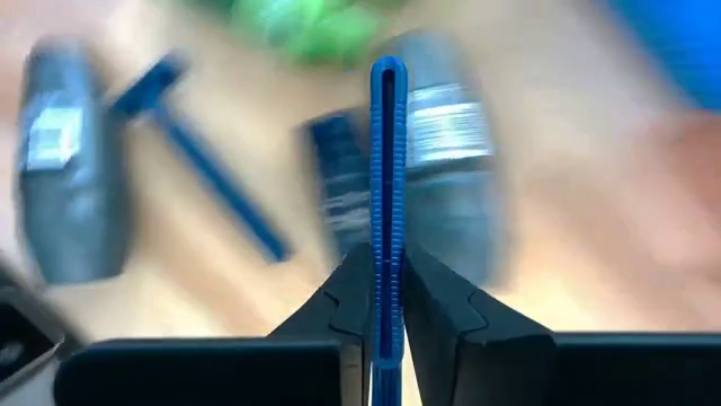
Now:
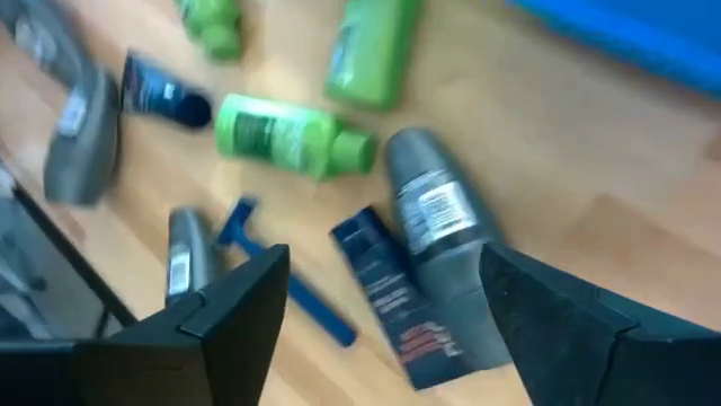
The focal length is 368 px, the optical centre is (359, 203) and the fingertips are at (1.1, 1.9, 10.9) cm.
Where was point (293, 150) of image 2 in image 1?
[268, 11]
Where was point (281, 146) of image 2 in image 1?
[250, 1]
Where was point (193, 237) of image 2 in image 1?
[76, 91]
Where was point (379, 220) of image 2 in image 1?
[357, 126]
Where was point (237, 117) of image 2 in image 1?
out of view
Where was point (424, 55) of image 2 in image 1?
out of view
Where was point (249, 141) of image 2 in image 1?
out of view
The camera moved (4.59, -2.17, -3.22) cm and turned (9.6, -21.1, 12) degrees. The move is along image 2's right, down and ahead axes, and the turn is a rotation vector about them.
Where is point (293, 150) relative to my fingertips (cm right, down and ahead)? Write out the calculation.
In image 1: (268, 11)
Lens distortion: small
With the camera's turn undone = (268, 11) rotated by (-9.6, 21.1, -12) degrees = (378, 96)
Disparity in x = 378 - 293 = 85 px
Pixels from centre = 378 - 359 = 19 px
Depth = (focal length * move right - pixels from centre * move ahead) / disparity = (368 * 4.59 - 19 * (-3.22)) / 85 = (1689.12 - (-61.18)) / 85 = 1750.3 / 85 = 20.6 cm
Right of the camera = (x - centre x) * depth / focal length = (293 - 359) * 20.6 / 368 = -3.7 cm
Down from the camera = (y - centre y) * depth / focal length = (150 - 203) * 20.6 / 368 = -3.0 cm
Offset = (right, down, depth) - fingertips = (-3.7, -3.0, 20.6) - (1.1, 1.9, 10.9) = (-4.8, -4.9, 9.7) cm
Would closing now pinch that exact spot? no
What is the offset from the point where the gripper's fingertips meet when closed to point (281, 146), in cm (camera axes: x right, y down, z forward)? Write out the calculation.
In image 1: (250, 1)
Lens distortion: small
With the camera's turn undone = (250, 1) rotated by (-9.6, 21.1, -12) degrees = (362, 93)
Disparity in x = 362 - 281 = 81 px
Pixels from centre = 362 - 359 = 3 px
Depth = (focal length * move right - pixels from centre * move ahead) / disparity = (368 * 4.59 - 3 * (-3.22)) / 81 = (1689.12 - (-9.66)) / 81 = 1698.78 / 81 = 21.0 cm
Right of the camera = (x - centre x) * depth / focal length = (281 - 359) * 21.0 / 368 = -4.5 cm
Down from the camera = (y - centre y) * depth / focal length = (146 - 203) * 21.0 / 368 = -3.3 cm
Offset = (right, down, depth) - fingertips = (-4.5, -3.3, 21.0) - (1.1, 1.9, 10.9) = (-5.6, -5.2, 10.1) cm
Would closing now pinch that exact spot? no
